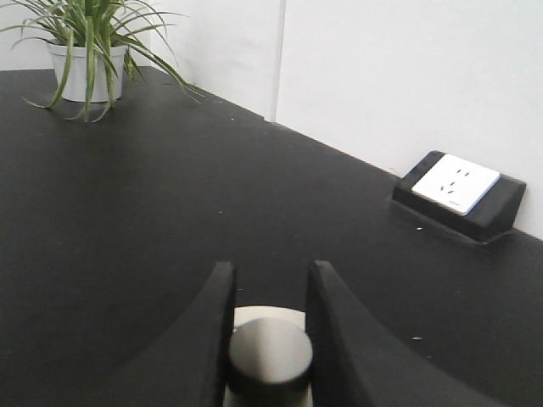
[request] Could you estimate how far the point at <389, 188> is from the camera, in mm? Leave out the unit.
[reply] 695
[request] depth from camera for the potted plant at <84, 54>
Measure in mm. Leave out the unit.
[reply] 954
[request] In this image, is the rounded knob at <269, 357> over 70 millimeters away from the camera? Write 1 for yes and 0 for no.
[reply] 1
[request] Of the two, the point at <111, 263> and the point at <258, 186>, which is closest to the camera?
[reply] point at <111, 263>
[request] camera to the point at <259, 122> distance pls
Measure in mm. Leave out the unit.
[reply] 987
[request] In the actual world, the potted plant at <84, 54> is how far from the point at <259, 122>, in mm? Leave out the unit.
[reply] 426
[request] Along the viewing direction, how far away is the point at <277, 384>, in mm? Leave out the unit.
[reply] 96
